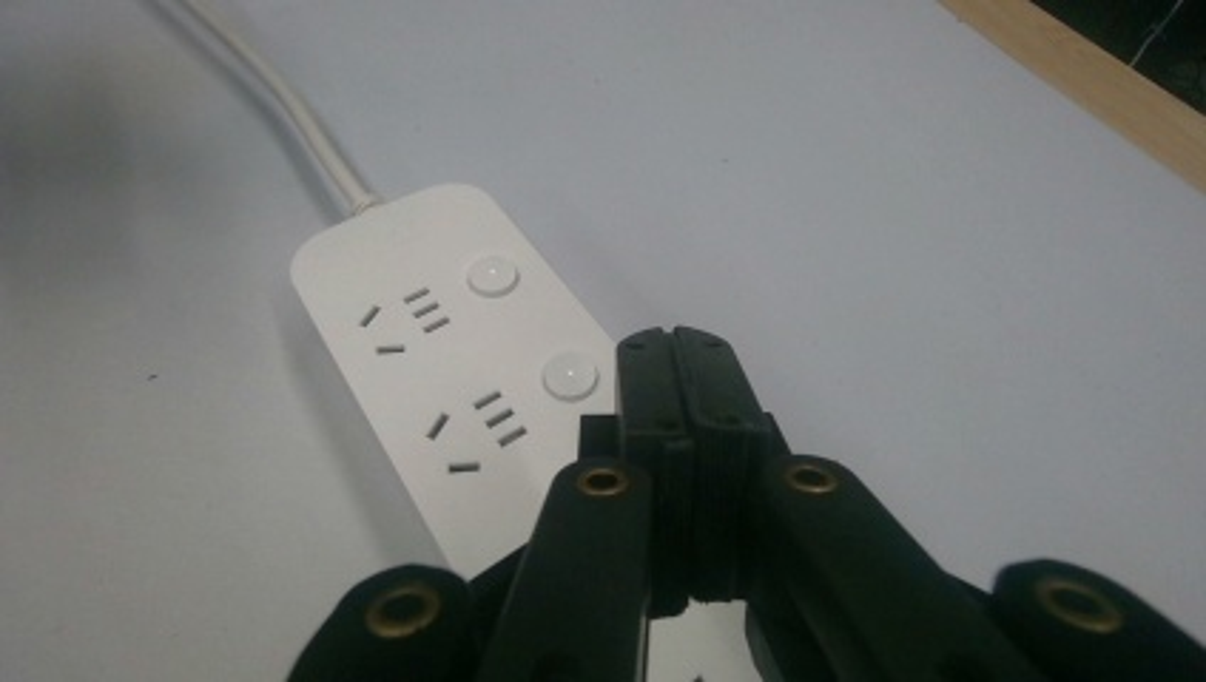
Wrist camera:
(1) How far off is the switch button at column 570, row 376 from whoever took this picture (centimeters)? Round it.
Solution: 17
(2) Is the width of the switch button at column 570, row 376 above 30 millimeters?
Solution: No.
